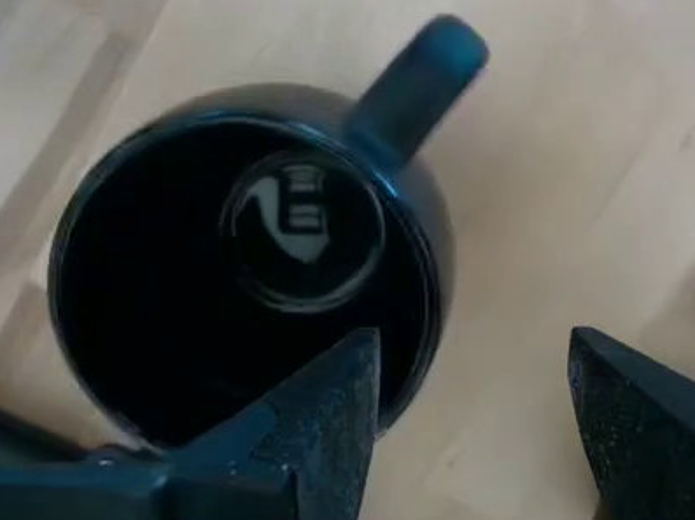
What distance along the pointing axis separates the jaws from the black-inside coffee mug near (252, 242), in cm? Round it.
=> 11 centimetres
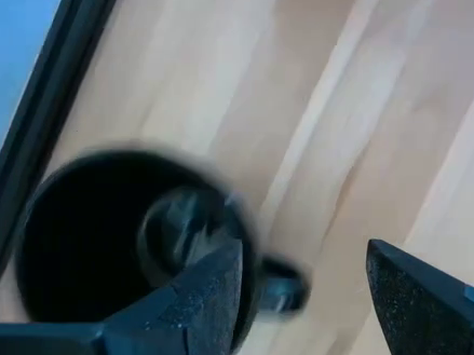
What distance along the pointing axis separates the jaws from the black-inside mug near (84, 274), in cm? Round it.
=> 5 centimetres
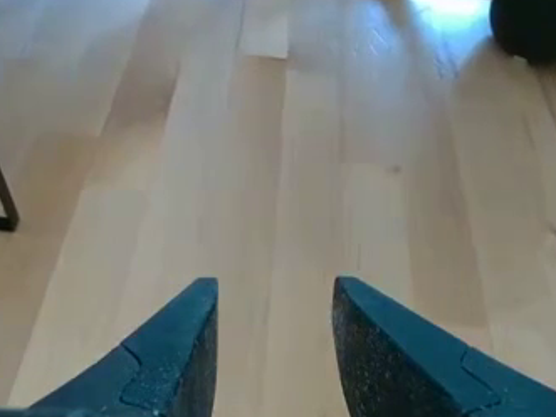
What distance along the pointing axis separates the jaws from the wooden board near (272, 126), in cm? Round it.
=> 35 centimetres
